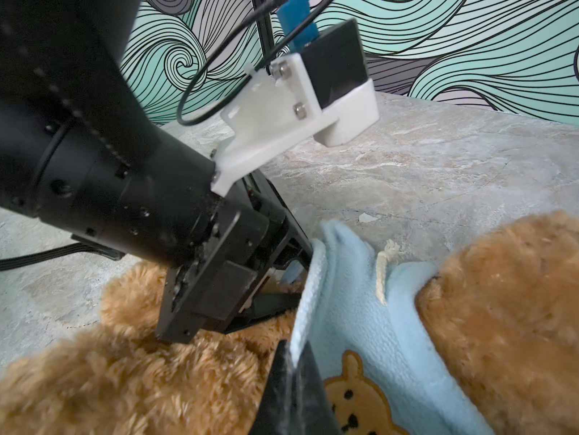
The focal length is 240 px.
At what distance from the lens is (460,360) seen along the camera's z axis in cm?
10.6

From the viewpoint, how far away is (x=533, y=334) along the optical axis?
9.8cm

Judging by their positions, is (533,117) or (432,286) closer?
(432,286)

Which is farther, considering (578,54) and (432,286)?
(578,54)

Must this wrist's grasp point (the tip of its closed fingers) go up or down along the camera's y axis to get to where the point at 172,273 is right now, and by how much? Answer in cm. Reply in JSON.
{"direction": "up", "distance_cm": 2.4}

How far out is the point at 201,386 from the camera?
122 mm

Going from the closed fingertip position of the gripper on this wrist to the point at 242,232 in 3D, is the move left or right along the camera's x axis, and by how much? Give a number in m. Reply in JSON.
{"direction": "left", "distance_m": 0.018}

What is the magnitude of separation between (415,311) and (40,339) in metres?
0.35

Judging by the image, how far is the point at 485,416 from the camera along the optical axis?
9.7 centimetres

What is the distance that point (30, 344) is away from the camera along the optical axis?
24.9 cm

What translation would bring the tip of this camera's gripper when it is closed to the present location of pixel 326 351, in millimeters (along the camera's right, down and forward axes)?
(16, 5, 12)

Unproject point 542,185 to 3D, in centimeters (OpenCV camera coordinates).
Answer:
(28.5, -3.4, 27.0)

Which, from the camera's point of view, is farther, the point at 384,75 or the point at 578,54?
the point at 384,75

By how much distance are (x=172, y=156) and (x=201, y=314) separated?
65mm

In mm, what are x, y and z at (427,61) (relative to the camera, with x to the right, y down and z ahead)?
(268, -282, 465)

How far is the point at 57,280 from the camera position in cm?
30.3

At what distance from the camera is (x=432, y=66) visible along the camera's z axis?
0.46 metres

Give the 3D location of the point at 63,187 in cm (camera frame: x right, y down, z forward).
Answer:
(-8.1, -1.0, 8.8)

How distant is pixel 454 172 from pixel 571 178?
11.4 centimetres

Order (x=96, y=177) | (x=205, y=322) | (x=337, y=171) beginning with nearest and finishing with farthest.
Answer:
(x=96, y=177), (x=205, y=322), (x=337, y=171)

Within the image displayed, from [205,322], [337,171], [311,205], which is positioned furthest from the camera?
[337,171]

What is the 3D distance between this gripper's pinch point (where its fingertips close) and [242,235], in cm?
4.7

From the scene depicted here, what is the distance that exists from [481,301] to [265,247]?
0.331 feet

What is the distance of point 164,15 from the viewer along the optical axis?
0.56 metres

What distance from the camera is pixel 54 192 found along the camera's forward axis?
0.285 feet

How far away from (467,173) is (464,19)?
282mm
